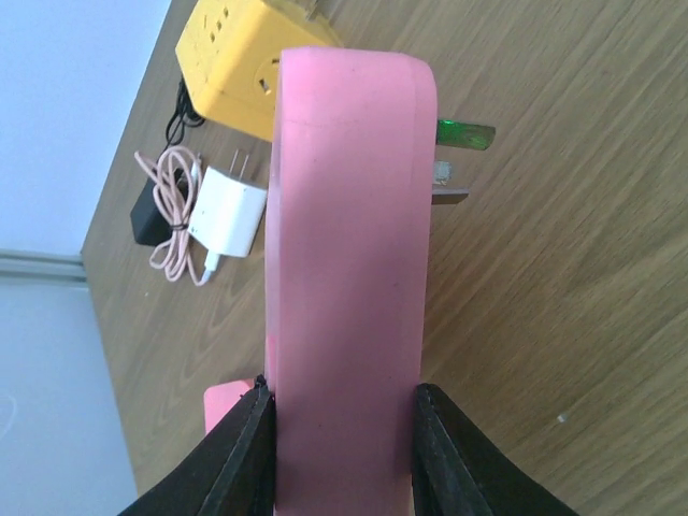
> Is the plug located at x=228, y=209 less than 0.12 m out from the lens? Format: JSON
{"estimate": false}
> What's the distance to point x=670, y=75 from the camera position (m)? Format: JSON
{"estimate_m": 0.120}
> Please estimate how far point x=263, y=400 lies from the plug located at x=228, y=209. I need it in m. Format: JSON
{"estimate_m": 0.165}
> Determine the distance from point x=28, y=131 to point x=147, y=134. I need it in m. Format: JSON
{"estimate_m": 0.130}
